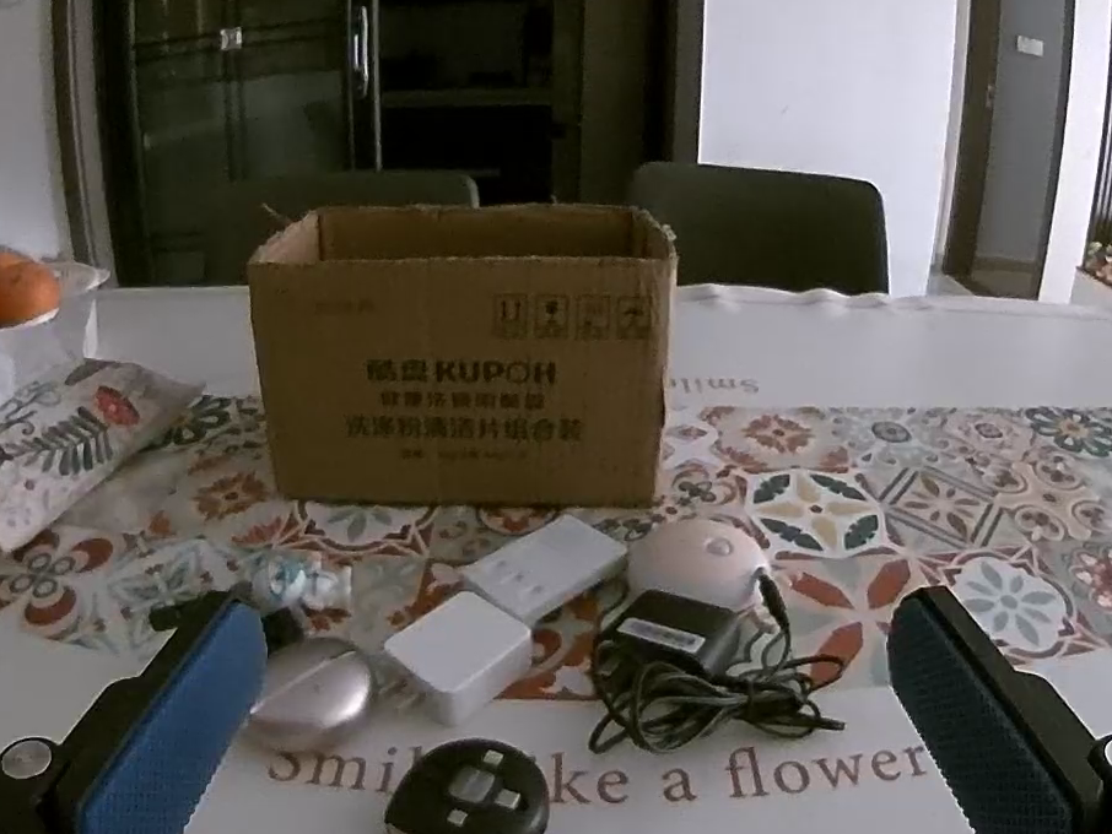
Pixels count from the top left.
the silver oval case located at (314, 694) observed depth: 27.3 centimeters
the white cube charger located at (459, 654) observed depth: 30.6 centimeters
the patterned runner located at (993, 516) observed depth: 43.5 centimeters
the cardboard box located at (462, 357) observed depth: 40.1 centimeters
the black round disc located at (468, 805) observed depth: 23.2 centimeters
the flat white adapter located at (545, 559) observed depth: 37.7 centimeters
